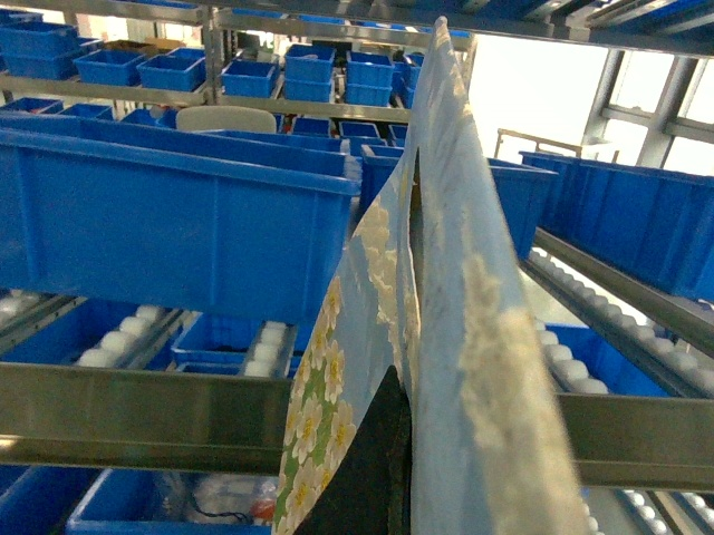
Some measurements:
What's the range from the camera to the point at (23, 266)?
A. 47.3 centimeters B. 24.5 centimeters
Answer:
A
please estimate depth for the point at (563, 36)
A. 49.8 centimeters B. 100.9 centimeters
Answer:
B
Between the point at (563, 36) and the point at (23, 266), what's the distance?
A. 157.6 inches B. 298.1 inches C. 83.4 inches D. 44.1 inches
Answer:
D
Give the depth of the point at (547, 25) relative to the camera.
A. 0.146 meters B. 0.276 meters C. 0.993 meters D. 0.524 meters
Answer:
C
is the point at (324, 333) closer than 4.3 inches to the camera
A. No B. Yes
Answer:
A
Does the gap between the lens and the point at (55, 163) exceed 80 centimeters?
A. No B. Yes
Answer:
A
